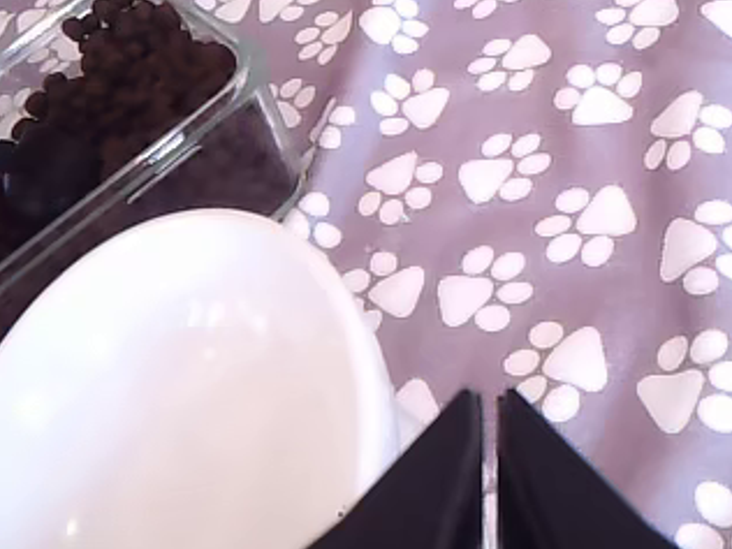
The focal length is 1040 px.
By how much does the camera's distance to the spot at pixel (x=705, y=311) exceed its distance to the spot at pixel (x=575, y=464)? Answer: about 18.1 cm
Please compare the spot at pixel (x=730, y=249) and the spot at pixel (x=334, y=436) and say which is nearer to the camera. Answer: the spot at pixel (x=334, y=436)
Is it the case that the spot at pixel (x=540, y=311) is closer to the camera than the spot at pixel (x=327, y=26)? (Y/N) Answer: Y
What depth does the camera see the spot at pixel (x=205, y=177) at? Answer: about 34.9 cm
If I drew a straight line from the spot at pixel (x=327, y=26) to the spot at pixel (x=730, y=249), how long would it be? Answer: about 21.9 cm
Give an estimate of the distance between the spot at pixel (x=540, y=311) and the spot at pixel (x=334, y=436). Answer: about 10.0 cm
